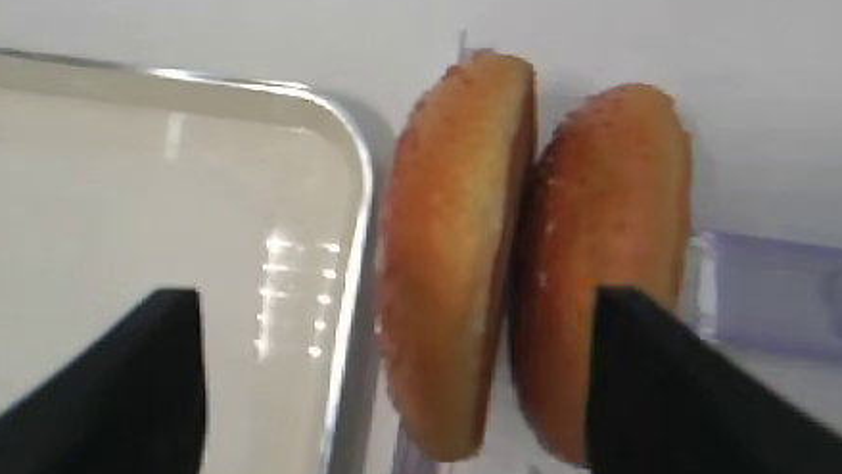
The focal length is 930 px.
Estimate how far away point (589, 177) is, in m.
0.20
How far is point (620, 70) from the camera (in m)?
0.29
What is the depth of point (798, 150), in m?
0.28
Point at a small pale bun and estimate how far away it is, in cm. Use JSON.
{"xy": [463, 156], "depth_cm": 18.2}
